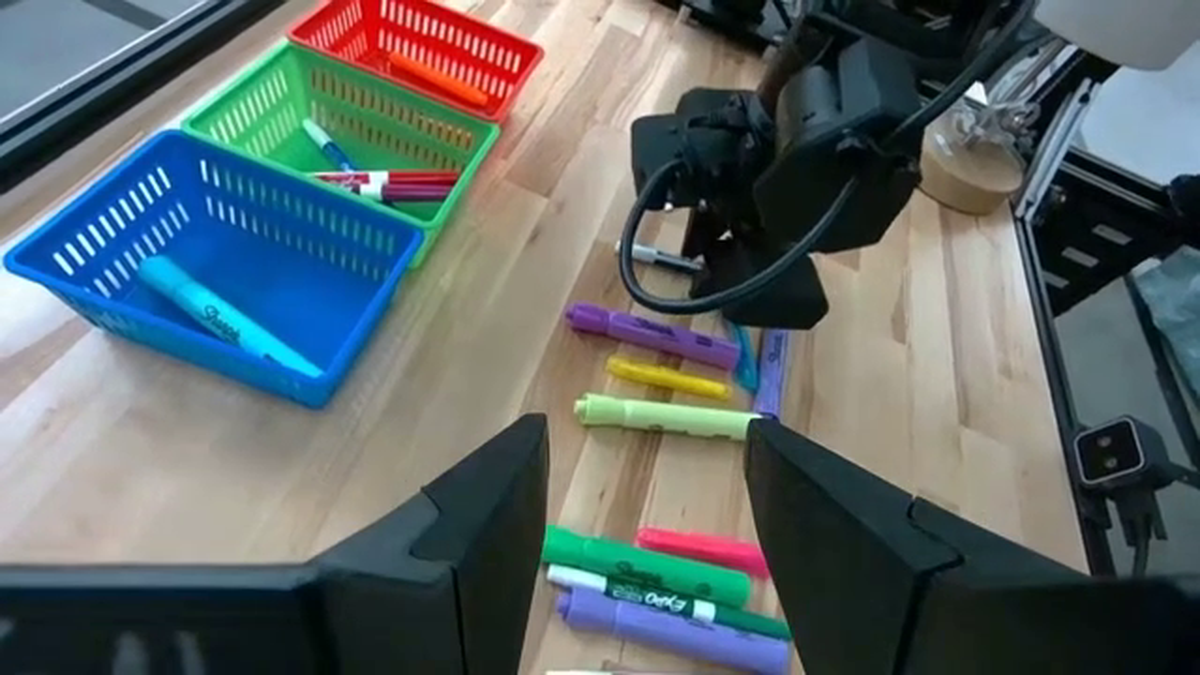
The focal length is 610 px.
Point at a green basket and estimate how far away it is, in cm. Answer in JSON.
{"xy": [398, 132], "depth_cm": 42.7}
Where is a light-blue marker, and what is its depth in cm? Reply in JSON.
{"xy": [160, 272], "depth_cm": 32.6}
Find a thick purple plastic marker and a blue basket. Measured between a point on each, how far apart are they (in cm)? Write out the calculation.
Thick purple plastic marker: pixel (702, 347), depth: about 41.1 cm
Blue basket: pixel (289, 250), depth: about 37.2 cm
Gap across the image: about 26.7 cm
Depth gap = 41.1 - 37.2 = 3.9 cm
Total distance = sqrt(gap across the image^2 + depth gap^2) = sqrt(26.7^2 + 3.9^2) = 27.0 cm
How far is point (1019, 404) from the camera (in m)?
0.494
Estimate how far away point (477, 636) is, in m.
0.064
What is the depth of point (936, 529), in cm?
6.7
